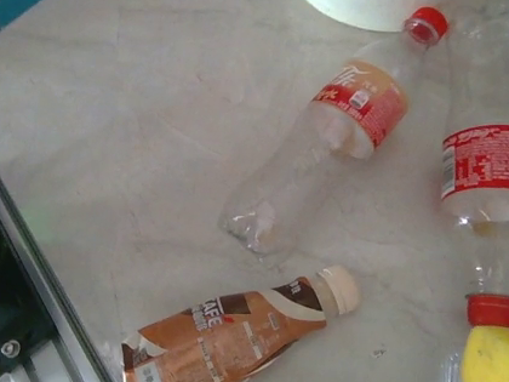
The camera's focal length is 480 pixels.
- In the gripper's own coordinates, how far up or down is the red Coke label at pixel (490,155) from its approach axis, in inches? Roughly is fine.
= down: 2
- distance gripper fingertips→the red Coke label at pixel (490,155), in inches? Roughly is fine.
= 11
